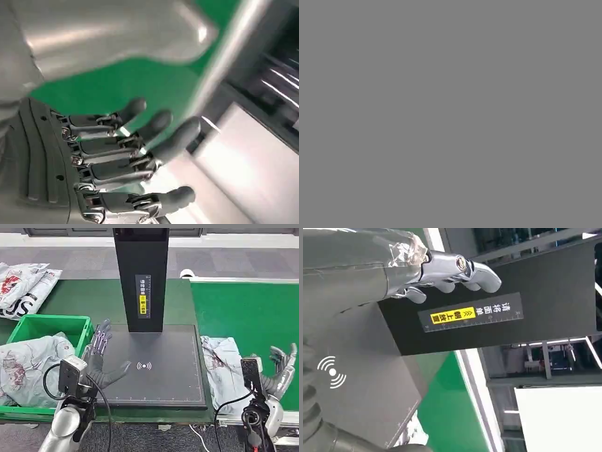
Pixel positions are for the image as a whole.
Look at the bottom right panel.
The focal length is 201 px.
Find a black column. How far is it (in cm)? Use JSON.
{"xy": [529, 280], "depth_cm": 31.9}
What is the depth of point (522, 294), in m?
0.333
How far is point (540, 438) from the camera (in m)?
2.870
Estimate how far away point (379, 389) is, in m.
0.424
